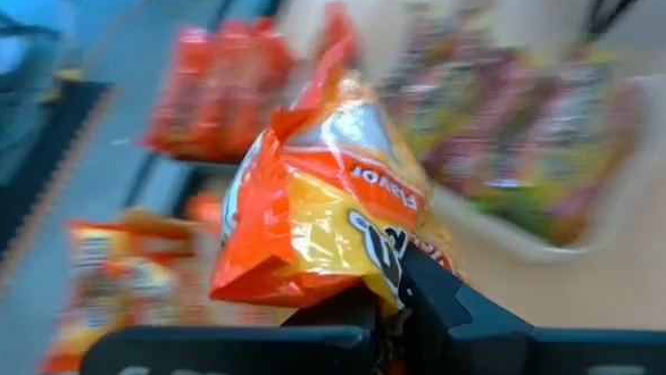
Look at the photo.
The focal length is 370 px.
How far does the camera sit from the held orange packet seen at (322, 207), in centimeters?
7.7 cm
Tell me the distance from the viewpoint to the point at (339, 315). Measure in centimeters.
6.2 cm
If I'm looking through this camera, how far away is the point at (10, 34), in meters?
2.401 m
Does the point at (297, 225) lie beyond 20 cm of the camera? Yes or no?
no
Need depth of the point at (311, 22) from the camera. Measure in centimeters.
49.0 cm
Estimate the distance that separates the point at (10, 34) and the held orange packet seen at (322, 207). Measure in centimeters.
324.9 cm
